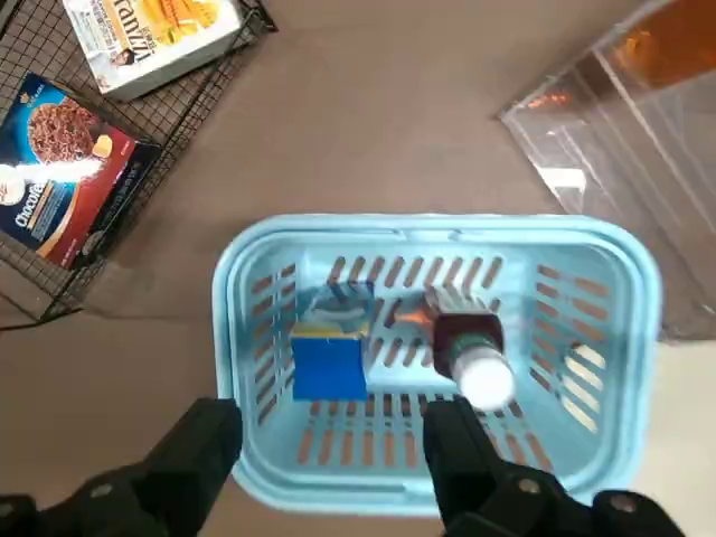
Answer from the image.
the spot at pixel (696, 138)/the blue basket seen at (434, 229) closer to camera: the blue basket seen at (434, 229)
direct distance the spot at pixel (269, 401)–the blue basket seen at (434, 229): 22 cm
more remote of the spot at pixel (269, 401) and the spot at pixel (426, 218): the spot at pixel (269, 401)
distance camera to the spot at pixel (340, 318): 36 cm
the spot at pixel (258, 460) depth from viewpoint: 35 cm
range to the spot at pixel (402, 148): 47 cm
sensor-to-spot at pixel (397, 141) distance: 47 cm
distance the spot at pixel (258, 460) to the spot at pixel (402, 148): 34 cm
